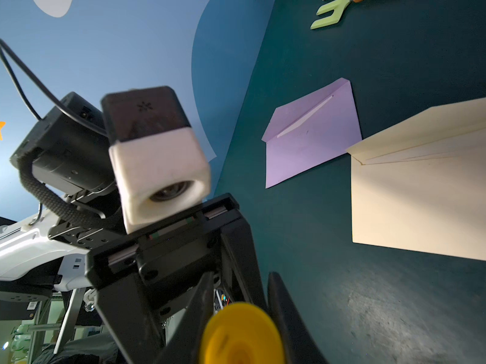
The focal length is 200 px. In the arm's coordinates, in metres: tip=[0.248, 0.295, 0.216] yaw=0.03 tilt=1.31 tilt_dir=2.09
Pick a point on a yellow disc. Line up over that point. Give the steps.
Yellow disc: at (241, 338)
Where the gripper would land: (444, 298)
Gap right in the image ≈ 0.020 m (measured parallel to the ground, though from here the point appears left of the landing spot)
Gap up in the image ≈ -0.015 m
Image right, in the arm's axes = (cos(yaw), sin(yaw)) = (cos(0.03), sin(0.03)) = (1.000, 0.030)
Image up, in the arm's axes = (-sin(yaw), cos(yaw)) = (-0.030, 1.000)
Move = gap right · image right + gap up · image up = 0.020 · (1.000, 0.030) + (-0.015) · (-0.030, 1.000) = (0.020, -0.014) m
New position = tip + move = (0.248, 0.295) + (0.020, -0.014) = (0.268, 0.281) m
Length of the move = √(0.020² + (-0.014)²) = 0.024 m
Lined up already (within 0.02 m)? 0.024 ≥ 0.02, so no
